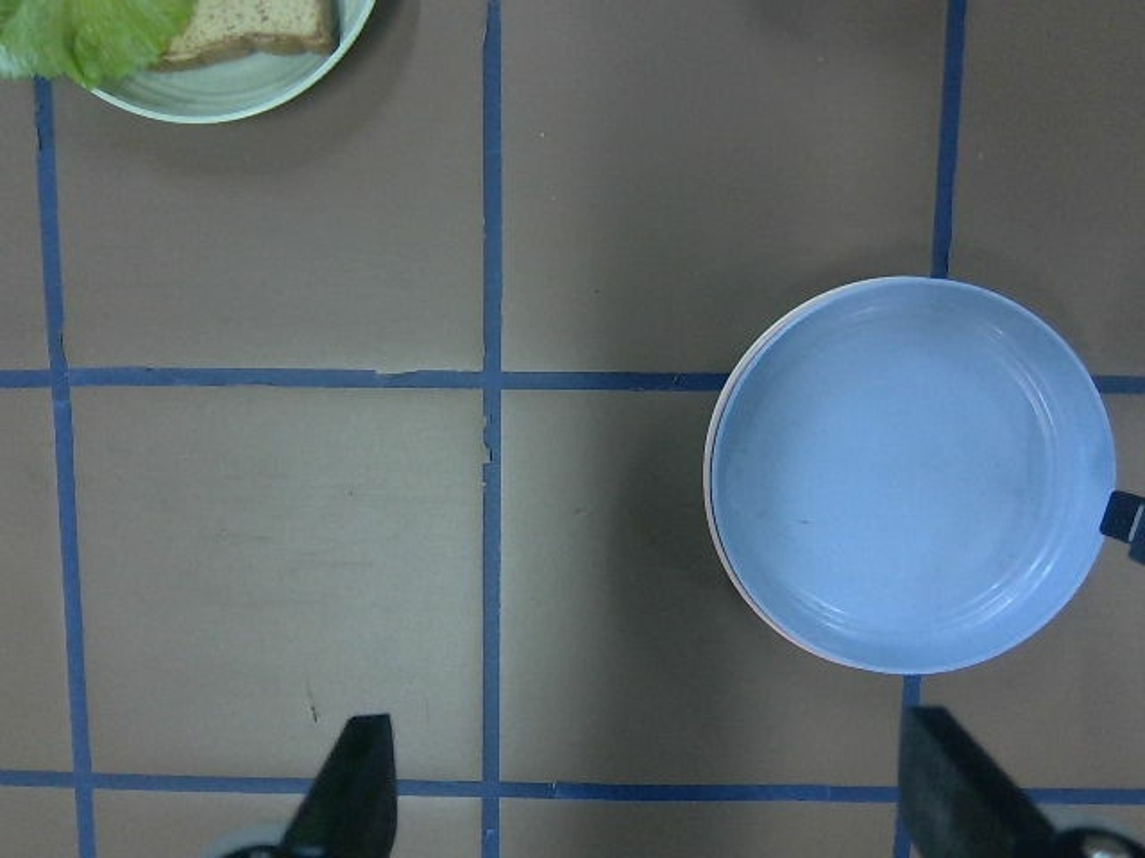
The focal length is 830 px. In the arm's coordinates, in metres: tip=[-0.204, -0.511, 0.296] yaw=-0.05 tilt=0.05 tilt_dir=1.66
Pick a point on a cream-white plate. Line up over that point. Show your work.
Cream-white plate: at (233, 90)
Going straight down, the gripper lands at: (607, 497)
Gap right in the image ≈ -0.191 m
Gap up in the image ≈ 0.223 m
Image right, in the arm's axes = (cos(yaw), sin(yaw)) = (cos(-0.05), sin(-0.05)) = (0.999, -0.050)
Image up, in the arm's axes = (-sin(yaw), cos(yaw)) = (0.050, 0.999)
Move = gap right × image right + gap up × image up = -0.191 × (0.999, -0.050) + 0.223 × (0.050, 0.999) = (-0.180, 0.232) m
New position = tip + move = (-0.204, -0.511) + (-0.180, 0.232) = (-0.384, -0.279) m
Distance to move = √((-0.180)² + 0.232²) = 0.294 m
Already lined up (within 0.02 m)? 0.294 ≥ 0.02, so no
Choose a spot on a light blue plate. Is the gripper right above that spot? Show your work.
Light blue plate: at (907, 463)
Going straight down, the gripper lands at: (607, 497)
Gap right in the image ≈ 0.164 m
Gap up in the image ≈ 0.016 m
Image right, in the arm's axes = (cos(yaw), sin(yaw)) = (cos(-0.05), sin(-0.05)) = (0.999, -0.050)
Image up, in the arm's axes = (-sin(yaw), cos(yaw)) = (0.050, 0.999)
Move = gap right × image right + gap up × image up = 0.164 × (0.999, -0.050) + 0.016 × (0.050, 0.999) = (0.165, 0.008) m
New position = tip + move = (-0.204, -0.511) + (0.165, 0.008) = (-0.039, -0.503) m
Distance to move = √(0.165² + 0.008²) = 0.165 m
Lined up (within 0.02 m)? 0.165 ≥ 0.02, so no
